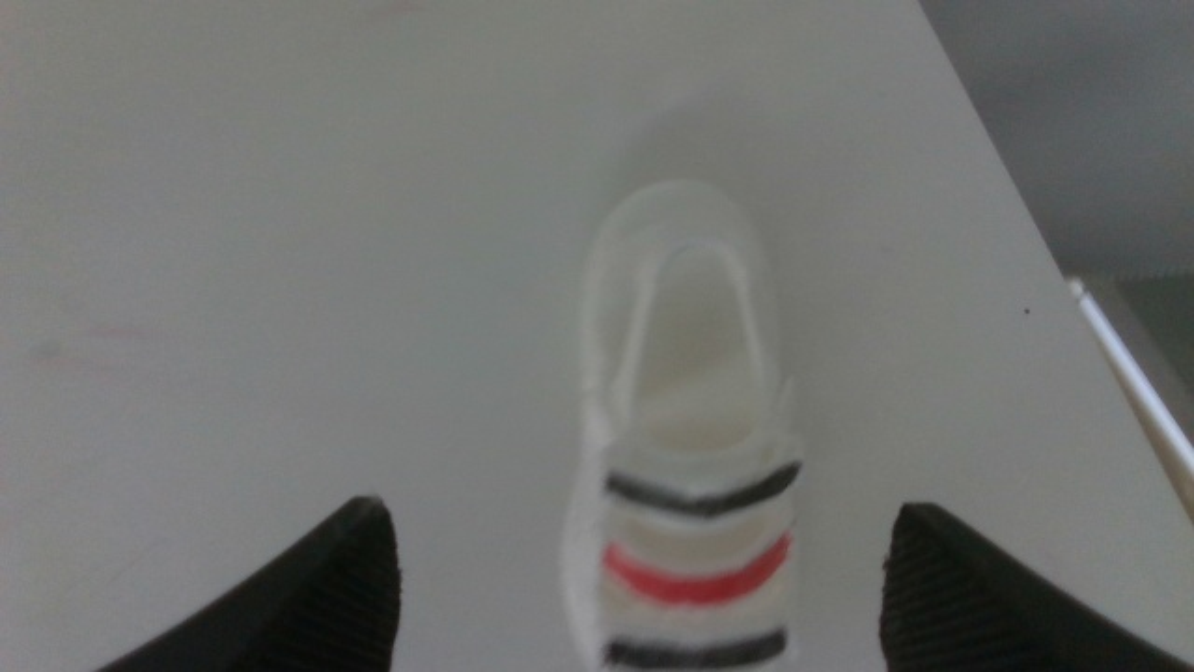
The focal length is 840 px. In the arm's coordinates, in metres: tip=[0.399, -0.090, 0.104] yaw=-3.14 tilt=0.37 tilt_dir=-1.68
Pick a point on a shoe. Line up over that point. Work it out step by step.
Shoe: pixel (678, 557)
Spot straight below the gripper: (612, 499)
Offset right in the picture ≈ 0.014 m
Offset up in the picture ≈ -0.012 m
Picture right, in the arm's axes = (cos(yaw), sin(yaw)) = (cos(-3.14), sin(-3.14)) = (-1.000, -0.002)
Picture up, in the arm's axes = (-sin(yaw), cos(yaw)) = (0.002, -1.000)
Move = offset right × picture right + offset up × picture up = 0.014 × (-1.000, -0.002) + (-0.012) × (0.002, -1.000) = (-0.014, 0.012) m
Goal = tip + move = (0.399, -0.090) + (-0.014, 0.012) = (0.385, -0.078) m
Length of the move = √((-0.014)² + 0.012²) = 0.018 m
Lined up before the move (within 0.02 m)? 0.018 < 0.02, so yes
